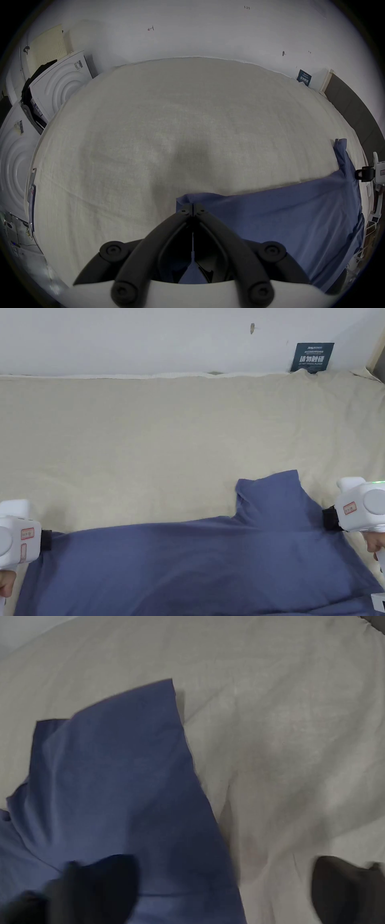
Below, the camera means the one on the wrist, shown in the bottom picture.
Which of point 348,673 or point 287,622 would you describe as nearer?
point 348,673

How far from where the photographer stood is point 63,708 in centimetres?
20.9

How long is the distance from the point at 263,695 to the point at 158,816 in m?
0.152

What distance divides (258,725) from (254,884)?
129mm

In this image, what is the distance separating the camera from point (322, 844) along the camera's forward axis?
0.364 ft

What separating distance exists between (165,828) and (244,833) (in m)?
0.056

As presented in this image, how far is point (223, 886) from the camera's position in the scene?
108 mm

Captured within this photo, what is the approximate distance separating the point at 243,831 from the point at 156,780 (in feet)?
0.251

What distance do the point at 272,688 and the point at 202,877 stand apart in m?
0.188

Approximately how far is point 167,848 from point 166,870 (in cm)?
1.5

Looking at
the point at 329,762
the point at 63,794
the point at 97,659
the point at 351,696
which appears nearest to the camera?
the point at 329,762

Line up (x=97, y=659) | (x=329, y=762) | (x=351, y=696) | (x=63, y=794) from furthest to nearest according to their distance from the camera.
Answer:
(x=97, y=659) > (x=63, y=794) > (x=351, y=696) > (x=329, y=762)

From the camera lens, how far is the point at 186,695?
187 millimetres

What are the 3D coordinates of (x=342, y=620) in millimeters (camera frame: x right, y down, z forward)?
(390, -425, 304)

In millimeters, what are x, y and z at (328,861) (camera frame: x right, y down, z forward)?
(84, 59, 91)

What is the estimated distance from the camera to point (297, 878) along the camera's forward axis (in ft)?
0.343

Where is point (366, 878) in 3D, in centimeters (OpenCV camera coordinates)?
(8.1, 5.4, 5.6)

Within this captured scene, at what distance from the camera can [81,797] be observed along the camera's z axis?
20.3 centimetres

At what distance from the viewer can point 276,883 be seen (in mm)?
106

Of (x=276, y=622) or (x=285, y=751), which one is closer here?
(x=285, y=751)

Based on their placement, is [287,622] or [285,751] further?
[287,622]

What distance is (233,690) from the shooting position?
0.602 feet

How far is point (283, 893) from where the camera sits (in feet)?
0.334
